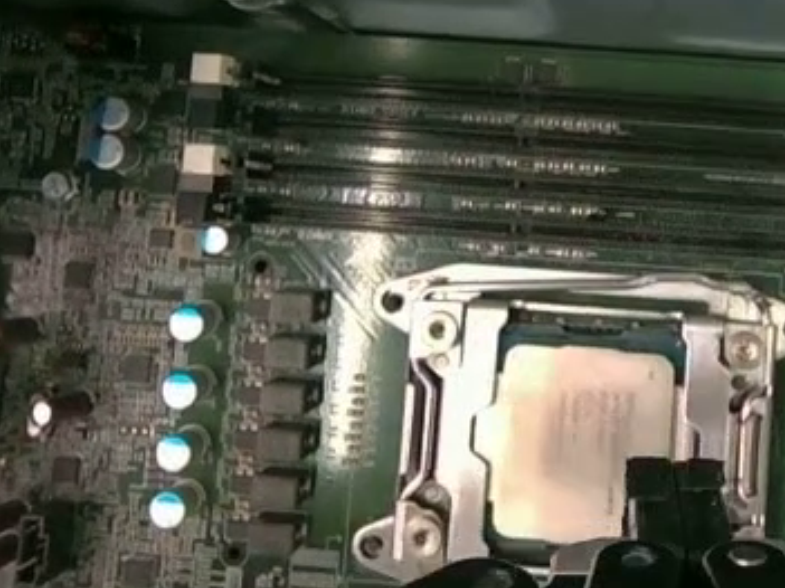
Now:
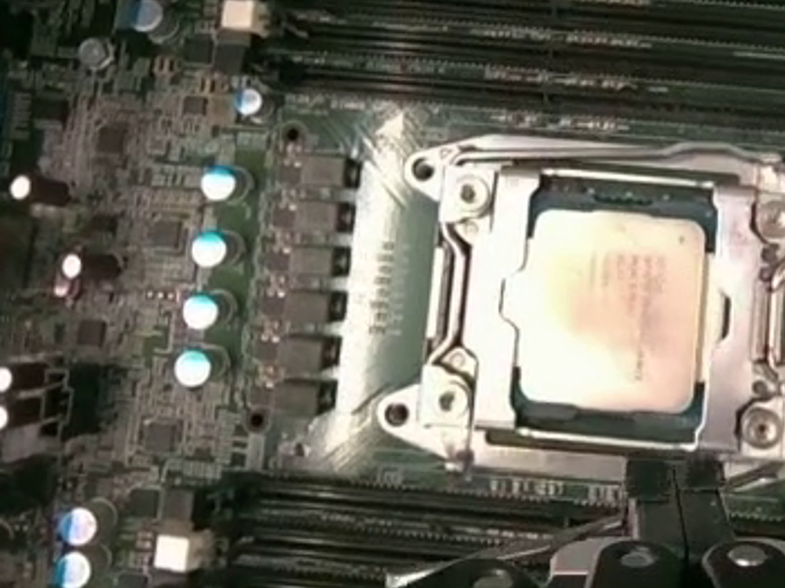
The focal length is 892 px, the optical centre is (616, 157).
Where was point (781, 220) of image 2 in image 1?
[750, 351]
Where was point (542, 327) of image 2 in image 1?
[513, 462]
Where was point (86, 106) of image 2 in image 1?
[51, 239]
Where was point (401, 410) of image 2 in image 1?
[376, 542]
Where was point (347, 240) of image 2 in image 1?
[319, 373]
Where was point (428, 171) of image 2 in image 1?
[397, 302]
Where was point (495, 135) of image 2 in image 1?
[463, 264]
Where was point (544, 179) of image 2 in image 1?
[513, 312]
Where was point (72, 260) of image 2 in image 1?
[43, 406]
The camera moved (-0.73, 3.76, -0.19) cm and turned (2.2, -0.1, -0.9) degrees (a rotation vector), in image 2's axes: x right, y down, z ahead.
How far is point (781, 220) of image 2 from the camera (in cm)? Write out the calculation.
In image 1: (750, 351)
Lens distortion: small
With the camera's turn undone = (750, 351) rotated by (-2.2, 0.1, 0.9) degrees = (749, 389)
Parallax in y = 389 - 220 = 169 px
Pixels from centre = 389 - 157 = 232 px
Depth = (focal length · move down - pixels from centre · move ahead) / parallax = (892 · 3.76 - 232 · (-0.19)) / 169 = (3353.92 - (-44.08)) / 169 = 3398 / 169 = 20.1 cm
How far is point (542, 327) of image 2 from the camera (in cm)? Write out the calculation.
In image 1: (513, 462)
Lens distortion: small
With the camera's turn undone = (513, 462) rotated by (-2.2, 0.1, 0.9) degrees = (508, 499)
Parallax in y = 499 - 327 = 172 px
Pixels from centre = 499 - 157 = 342 px
Depth = (focal length · move down - pixels from centre · move ahead) / parallax = (892 · 3.76 - 342 · (-0.19)) / 172 = (3353.92 - (-64.98)) / 172 = 3418.9 / 172 = 19.9 cm
